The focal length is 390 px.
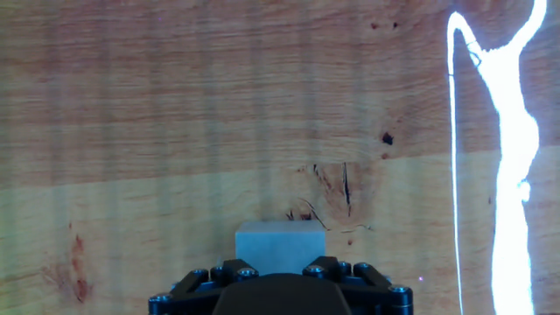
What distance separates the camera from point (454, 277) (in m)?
0.319

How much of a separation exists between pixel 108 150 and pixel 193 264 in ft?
0.371

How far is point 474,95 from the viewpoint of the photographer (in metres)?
0.320

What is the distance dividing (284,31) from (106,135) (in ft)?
0.537

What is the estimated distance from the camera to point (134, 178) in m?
0.313

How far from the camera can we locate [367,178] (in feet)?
1.043

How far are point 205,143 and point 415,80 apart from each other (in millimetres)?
176

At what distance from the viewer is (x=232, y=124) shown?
31.6cm

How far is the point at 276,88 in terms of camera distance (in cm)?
31.7

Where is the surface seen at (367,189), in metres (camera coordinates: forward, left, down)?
(0.318, -0.067, 0.021)

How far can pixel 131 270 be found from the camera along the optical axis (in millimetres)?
312

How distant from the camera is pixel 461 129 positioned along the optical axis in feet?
1.050

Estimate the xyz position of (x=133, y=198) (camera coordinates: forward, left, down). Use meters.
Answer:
(0.313, 0.119, 0.028)

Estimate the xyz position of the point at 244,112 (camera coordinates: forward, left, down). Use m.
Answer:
(0.316, 0.031, -0.041)

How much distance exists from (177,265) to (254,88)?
153mm

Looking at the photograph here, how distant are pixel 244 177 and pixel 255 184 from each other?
0.010m

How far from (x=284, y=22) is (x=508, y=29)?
0.596ft

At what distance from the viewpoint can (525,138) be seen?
32.1 centimetres
